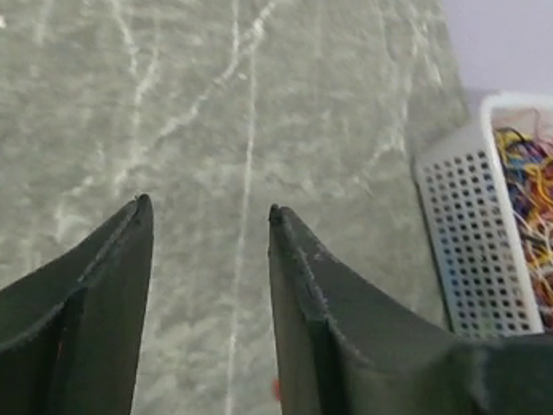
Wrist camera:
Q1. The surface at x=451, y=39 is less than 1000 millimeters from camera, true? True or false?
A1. true

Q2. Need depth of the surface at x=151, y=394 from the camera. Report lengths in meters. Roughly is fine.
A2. 0.39

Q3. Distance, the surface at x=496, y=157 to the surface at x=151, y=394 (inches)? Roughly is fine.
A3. 14

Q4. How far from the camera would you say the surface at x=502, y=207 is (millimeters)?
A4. 571

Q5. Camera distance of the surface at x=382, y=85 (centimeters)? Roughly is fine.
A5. 66

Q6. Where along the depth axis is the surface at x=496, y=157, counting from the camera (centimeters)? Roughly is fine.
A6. 57

